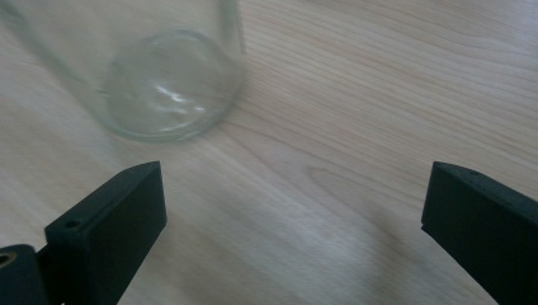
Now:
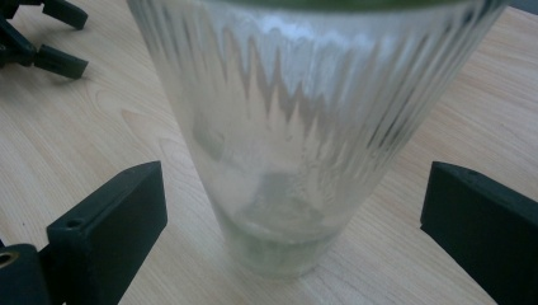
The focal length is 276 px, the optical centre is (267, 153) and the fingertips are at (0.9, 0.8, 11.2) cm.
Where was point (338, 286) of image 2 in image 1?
[259, 144]
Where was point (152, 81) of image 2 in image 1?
out of view
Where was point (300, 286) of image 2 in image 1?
[199, 149]
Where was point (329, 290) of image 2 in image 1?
[247, 150]
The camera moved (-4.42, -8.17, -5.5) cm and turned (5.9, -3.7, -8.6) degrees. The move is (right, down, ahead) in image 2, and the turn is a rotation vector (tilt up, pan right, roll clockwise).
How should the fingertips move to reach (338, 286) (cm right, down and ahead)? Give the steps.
Match in image 1: (259, 144)
Lens distortion: small
Corrected for the turn = (259, 144) rotated by (-5.9, 3.7, 8.6) degrees = (276, 173)
Parallax in y = 173 - 286 = -113 px
Pixels from centre = 173 - 153 = 20 px
Depth = (focal length * move down - pixels from centre * move ahead) / parallax = (276 * (-8.17) - 20 * (-5.5)) / (-113) = (-2254.92 - (-110)) / (-113) = -2144.92 / (-113) = 19.0 cm
Right of the camera = (x - centre x) * depth / focal length = (338 - 267) * 19.0 / 276 = 4.9 cm
Down from the camera = (y - centre y) * depth / focal length = (286 - 153) * 19.0 / 276 = 9.2 cm
From the fingertips = (right, down, depth) - fingertips = (4.9, 9.2, 19.0) - (0.9, 0.8, 11.2) = (4.0, 8.4, 7.8) cm
Between the fingers? no
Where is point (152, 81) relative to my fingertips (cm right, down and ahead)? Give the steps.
Match in image 1: out of view, so can't triangulate
Estimated depth ~ 29.4 cm
Right of the camera = (x - centre x) * depth / focal length = (152 - 267) * 29.4 / 276 = -12.2 cm
Down from the camera = (y - centre y) * depth / focal length = (81 - 153) * 29.4 / 276 = -7.7 cm
From the fingertips = (right, down, depth) - fingertips = (-12.2, -7.7, 29.4) - (0.9, 0.8, 11.2) = (-13.1, -8.5, 18.2) cm
Between the fingers? no
